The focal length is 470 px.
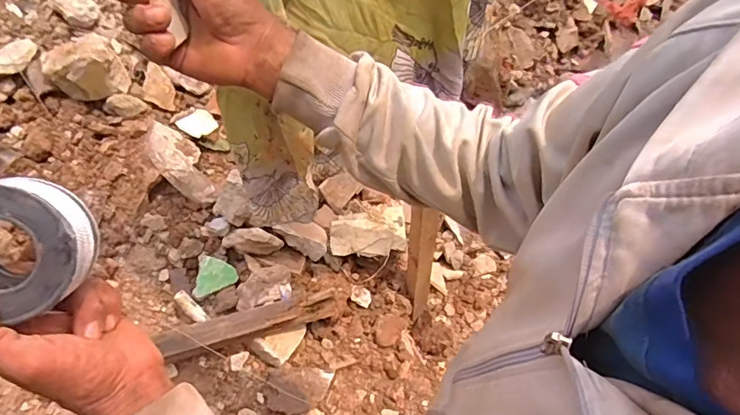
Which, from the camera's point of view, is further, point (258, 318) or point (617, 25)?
point (617, 25)

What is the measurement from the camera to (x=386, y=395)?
3.813 ft

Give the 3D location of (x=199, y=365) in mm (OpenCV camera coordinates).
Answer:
(-371, 345, 1025)

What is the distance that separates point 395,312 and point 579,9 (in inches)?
59.19

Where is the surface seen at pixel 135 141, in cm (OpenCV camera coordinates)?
(-55.1, -15.6, 110.4)

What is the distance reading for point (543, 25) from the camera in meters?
1.81

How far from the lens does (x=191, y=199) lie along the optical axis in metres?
1.13

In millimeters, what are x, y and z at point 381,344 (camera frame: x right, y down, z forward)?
(30, 350, 1196)

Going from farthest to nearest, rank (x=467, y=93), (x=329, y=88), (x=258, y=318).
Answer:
1. (x=467, y=93)
2. (x=258, y=318)
3. (x=329, y=88)

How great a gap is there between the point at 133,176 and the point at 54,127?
21.5cm

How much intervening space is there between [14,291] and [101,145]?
0.93 m

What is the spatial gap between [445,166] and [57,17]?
117.5cm

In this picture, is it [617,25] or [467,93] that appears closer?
[467,93]

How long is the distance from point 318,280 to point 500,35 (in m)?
1.12

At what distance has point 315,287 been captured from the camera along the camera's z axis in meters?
1.13

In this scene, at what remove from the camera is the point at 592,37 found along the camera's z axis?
1952 millimetres

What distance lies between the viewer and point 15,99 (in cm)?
107.2

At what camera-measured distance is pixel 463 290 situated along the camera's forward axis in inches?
55.27

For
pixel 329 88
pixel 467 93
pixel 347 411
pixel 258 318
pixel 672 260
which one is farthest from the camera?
pixel 467 93

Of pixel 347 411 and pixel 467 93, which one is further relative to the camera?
pixel 467 93

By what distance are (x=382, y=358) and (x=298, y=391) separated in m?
0.23

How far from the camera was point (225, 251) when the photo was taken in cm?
112.6

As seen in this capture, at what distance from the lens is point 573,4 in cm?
189.6
